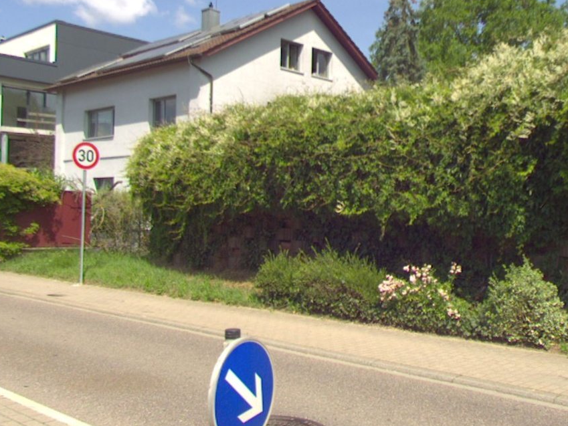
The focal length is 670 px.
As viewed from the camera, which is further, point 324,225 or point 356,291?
point 324,225

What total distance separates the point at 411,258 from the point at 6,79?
1565 inches

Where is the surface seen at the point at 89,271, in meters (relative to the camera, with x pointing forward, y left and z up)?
(15.16, 4.26, -1.26)

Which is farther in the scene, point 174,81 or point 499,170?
point 174,81

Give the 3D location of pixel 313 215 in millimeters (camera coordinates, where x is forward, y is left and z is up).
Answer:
(11352, -515, -46)

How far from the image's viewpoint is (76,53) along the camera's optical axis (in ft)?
154

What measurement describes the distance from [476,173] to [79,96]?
26410 mm

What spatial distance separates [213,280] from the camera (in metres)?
12.4

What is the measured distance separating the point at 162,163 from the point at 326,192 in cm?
448

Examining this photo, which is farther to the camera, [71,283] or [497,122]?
[71,283]

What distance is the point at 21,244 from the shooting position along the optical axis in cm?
1867

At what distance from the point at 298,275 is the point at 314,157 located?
1.81 metres

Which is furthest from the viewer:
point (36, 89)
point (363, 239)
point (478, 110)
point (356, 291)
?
point (36, 89)

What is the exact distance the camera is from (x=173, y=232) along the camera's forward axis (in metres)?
14.4

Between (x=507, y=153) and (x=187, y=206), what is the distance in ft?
21.8

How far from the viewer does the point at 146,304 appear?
11722 millimetres

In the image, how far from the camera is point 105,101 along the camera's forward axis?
2994 cm

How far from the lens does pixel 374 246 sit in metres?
10.5

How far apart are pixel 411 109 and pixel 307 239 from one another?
3351 mm

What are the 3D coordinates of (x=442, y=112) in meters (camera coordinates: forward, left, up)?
(9.01, -2.19, 1.35)

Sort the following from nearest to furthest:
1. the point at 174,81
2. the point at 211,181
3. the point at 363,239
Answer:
the point at 363,239 → the point at 211,181 → the point at 174,81

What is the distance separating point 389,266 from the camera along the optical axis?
10351mm

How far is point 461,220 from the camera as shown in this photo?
8796mm
